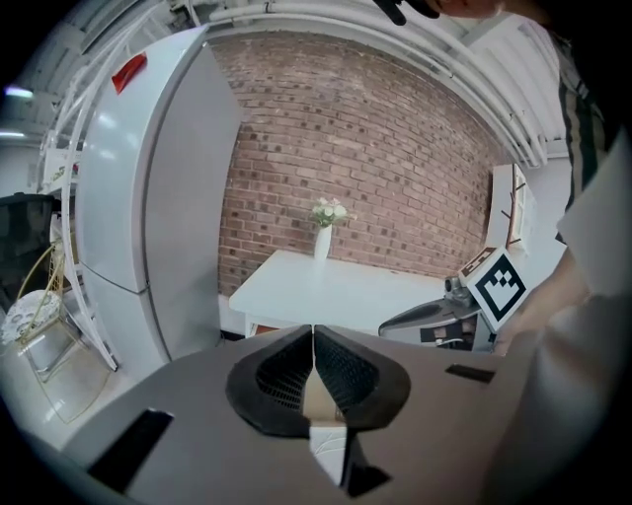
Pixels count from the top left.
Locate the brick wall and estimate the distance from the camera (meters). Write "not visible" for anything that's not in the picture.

(395, 167), 0.813 m

